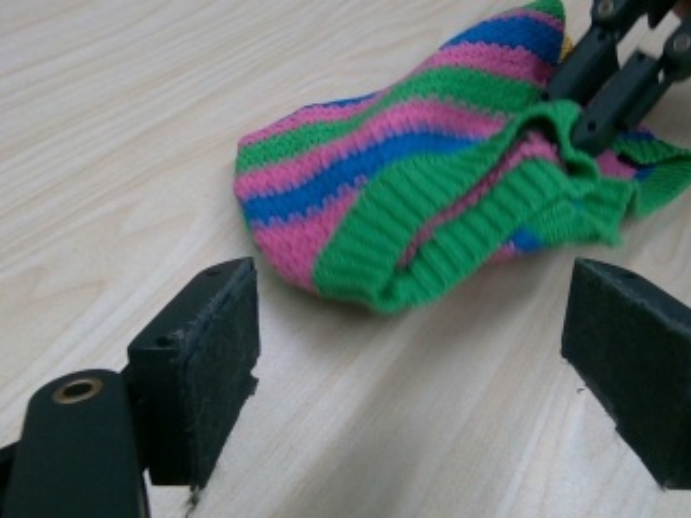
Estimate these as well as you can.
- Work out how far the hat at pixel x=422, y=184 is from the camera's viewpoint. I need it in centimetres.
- 15.0 cm from the camera.
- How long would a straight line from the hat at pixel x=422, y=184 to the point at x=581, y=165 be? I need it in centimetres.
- Roughly 5.6 cm.
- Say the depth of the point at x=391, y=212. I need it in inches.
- Looks like 5.9 in.
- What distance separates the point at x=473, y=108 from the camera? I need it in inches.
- Somewhere near 7.0 in.
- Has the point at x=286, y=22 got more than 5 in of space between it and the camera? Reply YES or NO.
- YES
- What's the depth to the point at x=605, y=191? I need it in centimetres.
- About 15.8 cm from the camera.
